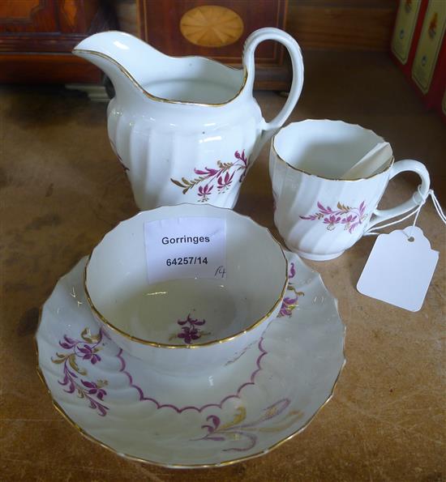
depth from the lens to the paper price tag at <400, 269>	40.1 centimeters
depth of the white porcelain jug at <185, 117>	37.2 centimeters
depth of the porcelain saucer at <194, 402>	32.3 centimeters
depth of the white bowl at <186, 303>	37.4 centimeters
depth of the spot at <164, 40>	51.6 centimeters
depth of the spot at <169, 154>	37.7 centimeters
